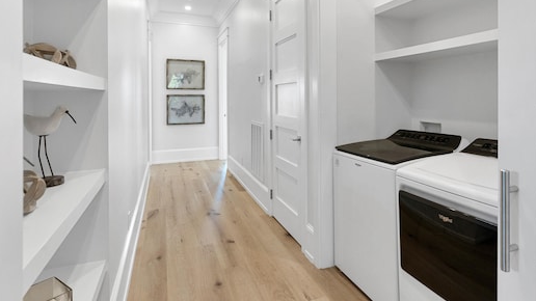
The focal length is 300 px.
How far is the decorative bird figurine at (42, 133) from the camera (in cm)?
103.2
